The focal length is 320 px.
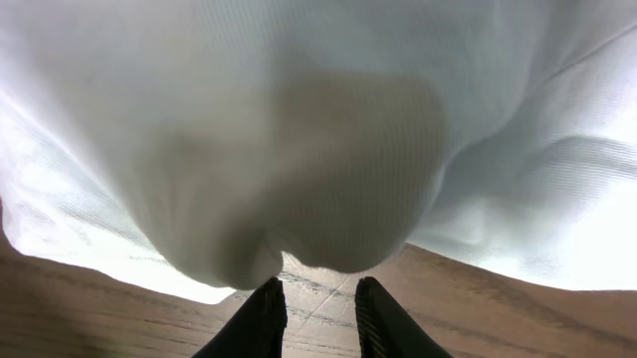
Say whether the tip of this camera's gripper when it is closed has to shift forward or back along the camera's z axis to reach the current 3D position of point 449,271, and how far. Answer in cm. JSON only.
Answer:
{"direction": "forward", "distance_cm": 2.1}

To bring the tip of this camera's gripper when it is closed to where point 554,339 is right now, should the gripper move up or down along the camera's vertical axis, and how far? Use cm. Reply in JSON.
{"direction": "down", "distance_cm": 3.1}

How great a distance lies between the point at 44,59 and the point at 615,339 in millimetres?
209

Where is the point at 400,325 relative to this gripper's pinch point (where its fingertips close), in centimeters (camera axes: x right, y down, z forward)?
(1.7, -0.5, -3.1)

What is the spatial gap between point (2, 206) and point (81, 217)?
0.02 m

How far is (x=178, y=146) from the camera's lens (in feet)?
0.27

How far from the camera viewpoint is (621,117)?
3.22 inches

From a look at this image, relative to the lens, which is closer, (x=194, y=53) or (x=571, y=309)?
(x=194, y=53)

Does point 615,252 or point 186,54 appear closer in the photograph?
point 186,54

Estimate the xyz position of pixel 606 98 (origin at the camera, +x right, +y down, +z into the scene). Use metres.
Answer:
(0.073, -0.021, 0.081)

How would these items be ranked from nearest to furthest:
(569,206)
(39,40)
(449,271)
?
(39,40)
(569,206)
(449,271)

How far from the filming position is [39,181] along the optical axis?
0.08 m

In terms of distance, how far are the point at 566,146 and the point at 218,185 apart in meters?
0.09

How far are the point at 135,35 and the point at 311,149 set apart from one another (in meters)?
0.04

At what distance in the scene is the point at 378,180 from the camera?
0.07 m

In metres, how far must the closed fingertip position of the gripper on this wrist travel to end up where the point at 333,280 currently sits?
0.02

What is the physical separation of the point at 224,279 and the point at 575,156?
0.325ft

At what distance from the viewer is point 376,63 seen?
0.07m

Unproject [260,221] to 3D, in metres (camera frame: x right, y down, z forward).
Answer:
(-0.014, 0.010, 0.077)

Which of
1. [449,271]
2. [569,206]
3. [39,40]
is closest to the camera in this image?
[39,40]

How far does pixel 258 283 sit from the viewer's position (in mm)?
91

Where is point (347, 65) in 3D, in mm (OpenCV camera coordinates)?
(6, -25, 70)

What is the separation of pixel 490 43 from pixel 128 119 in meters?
0.09

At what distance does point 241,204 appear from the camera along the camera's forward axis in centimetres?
7.7

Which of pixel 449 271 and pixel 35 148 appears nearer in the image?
pixel 35 148

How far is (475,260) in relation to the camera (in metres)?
0.10

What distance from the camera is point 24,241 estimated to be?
0.09m
